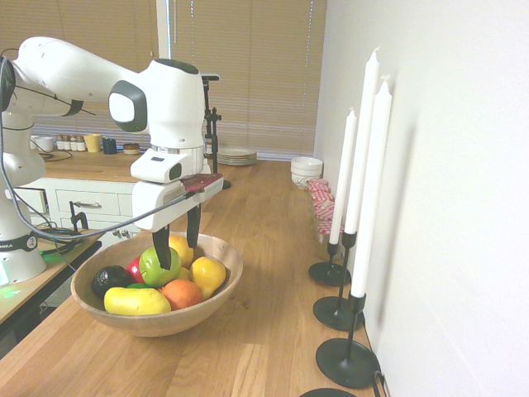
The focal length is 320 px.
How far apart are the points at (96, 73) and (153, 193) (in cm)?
34.2
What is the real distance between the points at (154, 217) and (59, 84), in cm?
36.9
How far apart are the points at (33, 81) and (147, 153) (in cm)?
38.2
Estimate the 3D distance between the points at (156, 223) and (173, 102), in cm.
18.6
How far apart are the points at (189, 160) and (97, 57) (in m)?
0.336
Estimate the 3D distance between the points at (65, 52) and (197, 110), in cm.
32.9
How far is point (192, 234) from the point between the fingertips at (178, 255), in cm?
5.0
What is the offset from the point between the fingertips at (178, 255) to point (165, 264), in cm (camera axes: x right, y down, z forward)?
-1.1, 0.6, -4.8
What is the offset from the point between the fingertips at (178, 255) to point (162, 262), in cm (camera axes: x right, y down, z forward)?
-1.7, 0.3, -4.7
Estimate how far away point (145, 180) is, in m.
0.495
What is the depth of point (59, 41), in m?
0.641
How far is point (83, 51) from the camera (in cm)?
63.9
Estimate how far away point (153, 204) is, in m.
0.483
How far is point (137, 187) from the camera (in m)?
0.489
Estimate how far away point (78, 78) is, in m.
0.635
